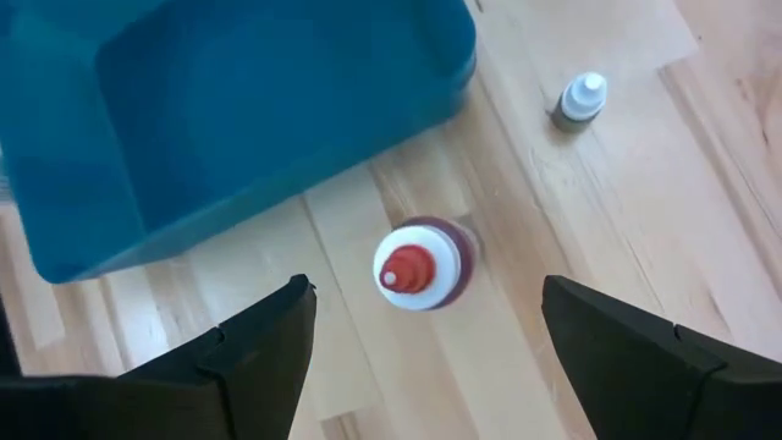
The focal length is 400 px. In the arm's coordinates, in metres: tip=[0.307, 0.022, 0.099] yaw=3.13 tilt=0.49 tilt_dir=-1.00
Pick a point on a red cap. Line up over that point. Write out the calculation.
Red cap: at (408, 267)
Going straight down, the gripper lands at: (439, 284)
Gap right in the image ≈ -0.006 m
Gap up in the image ≈ 0.006 m
Image right, in the arm's axes = (cos(yaw), sin(yaw)) = (cos(3.13), sin(3.13)) = (-1.000, 0.012)
Image up, in the arm's axes = (-sin(yaw), cos(yaw)) = (-0.012, -1.000)
Move = gap right × image right + gap up × image up = -0.006 × (-1.000, 0.012) + 0.006 × (-0.012, -1.000) = (0.006, -0.006) m
New position = tip + move = (0.307, 0.022) + (0.006, -0.006) = (0.313, 0.016) m
Distance to move = √(0.006² + (-0.006)²) = 0.008 m
Lined up before moving (within 0.02 m)? 0.008 < 0.02, so yes
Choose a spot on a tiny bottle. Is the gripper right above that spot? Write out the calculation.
Tiny bottle: at (582, 99)
Going straight down, the gripper lands at: (439, 284)
Gap right in the image ≈ 0.051 m
Gap up in the image ≈ 0.074 m
Image right, in the arm's axes = (cos(yaw), sin(yaw)) = (cos(3.13), sin(3.13)) = (-1.000, 0.012)
Image up, in the arm's axes = (-sin(yaw), cos(yaw)) = (-0.012, -1.000)
Move = gap right × image right + gap up × image up = 0.051 × (-1.000, 0.012) + 0.074 × (-0.012, -1.000) = (-0.052, -0.073) m
New position = tip + move = (0.307, 0.022) + (-0.052, -0.073) = (0.255, -0.051) m
Distance to move = √((-0.052)² + (-0.073)²) = 0.090 m
Lined up (within 0.02 m)? 0.090 ≥ 0.02, so no
